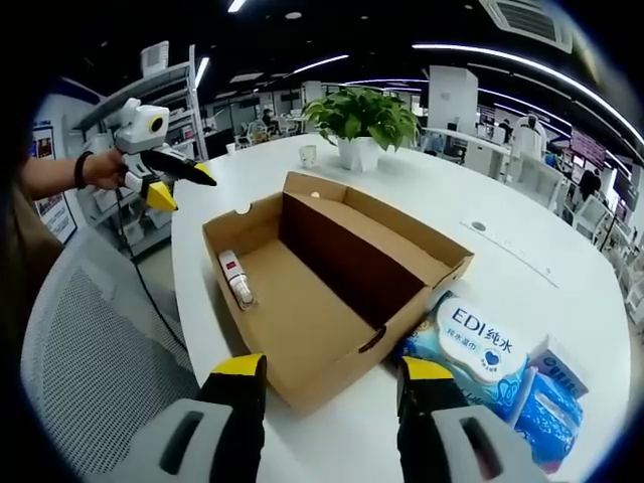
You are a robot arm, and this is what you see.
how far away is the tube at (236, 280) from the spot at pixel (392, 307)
20.8 cm.
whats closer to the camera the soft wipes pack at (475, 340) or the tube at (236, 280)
The soft wipes pack.
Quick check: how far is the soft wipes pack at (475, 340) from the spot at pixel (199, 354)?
31.1 cm.
